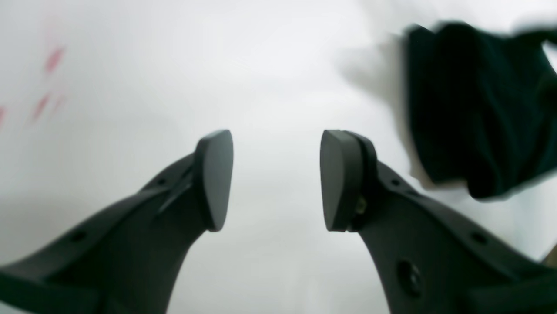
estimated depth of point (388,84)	0.268 m.
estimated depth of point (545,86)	0.297 m.
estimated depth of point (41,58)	0.193 m.
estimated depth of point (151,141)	0.207 m.
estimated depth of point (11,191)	0.182 m.
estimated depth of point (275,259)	0.223 m.
